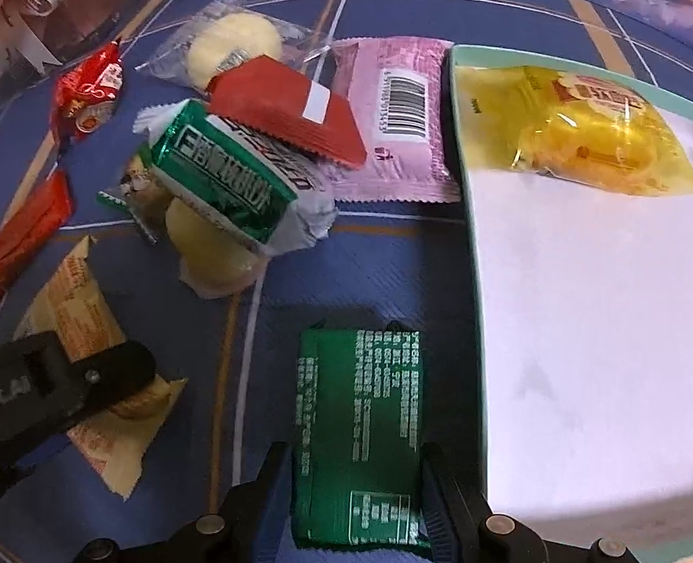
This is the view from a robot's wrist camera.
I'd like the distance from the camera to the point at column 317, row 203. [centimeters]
12.1 cm
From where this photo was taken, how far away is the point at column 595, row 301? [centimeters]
13.4 cm
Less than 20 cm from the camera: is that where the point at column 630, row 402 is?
yes
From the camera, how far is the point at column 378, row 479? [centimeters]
9.3 cm
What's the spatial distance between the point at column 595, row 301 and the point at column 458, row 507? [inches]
4.2 in
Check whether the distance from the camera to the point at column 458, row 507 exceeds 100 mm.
no
